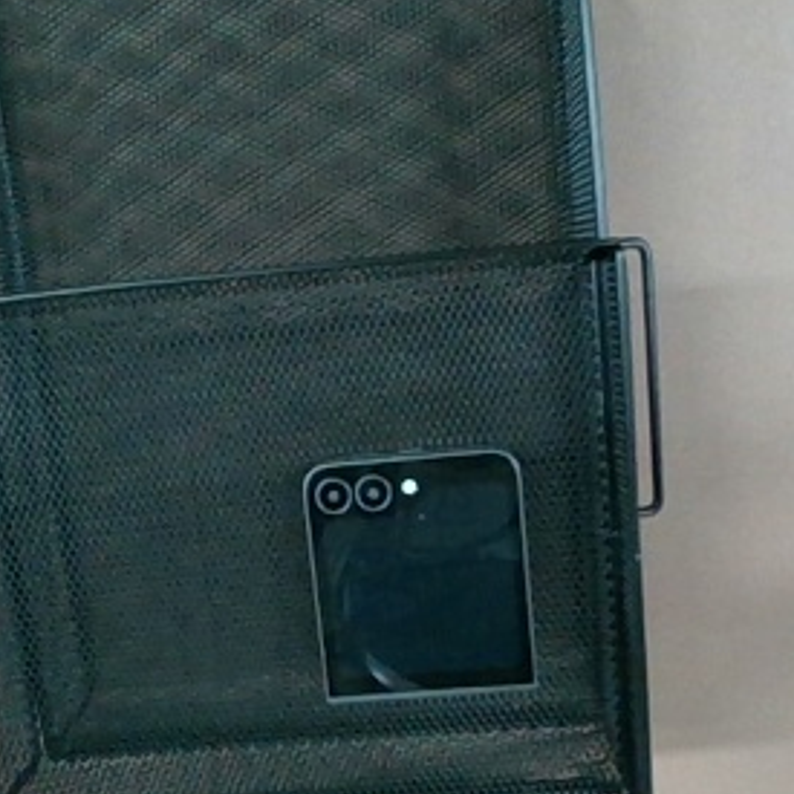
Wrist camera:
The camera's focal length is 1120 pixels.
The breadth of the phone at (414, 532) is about 71 mm.
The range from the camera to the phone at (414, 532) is 372 mm.
